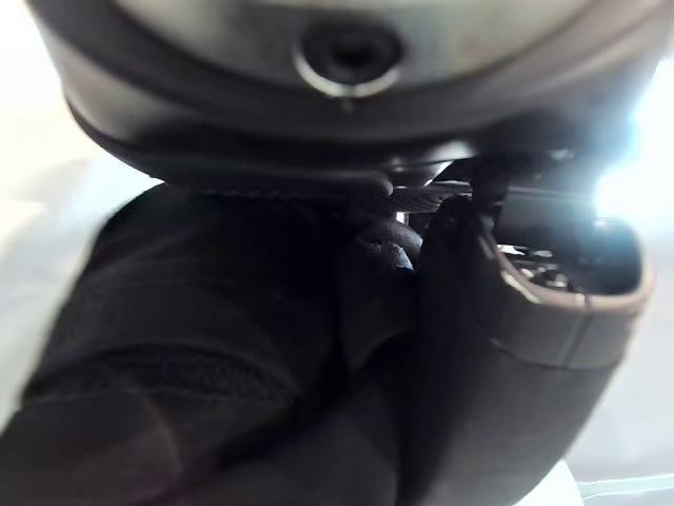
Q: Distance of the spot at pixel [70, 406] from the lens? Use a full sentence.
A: The camera is separated from the spot at pixel [70, 406] by 6.0 cm.
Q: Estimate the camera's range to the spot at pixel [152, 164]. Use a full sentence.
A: The spot at pixel [152, 164] sits 6.1 cm from the camera.
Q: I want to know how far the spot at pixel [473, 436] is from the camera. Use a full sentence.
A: In camera coordinates, the spot at pixel [473, 436] has a depth of 6.1 cm.
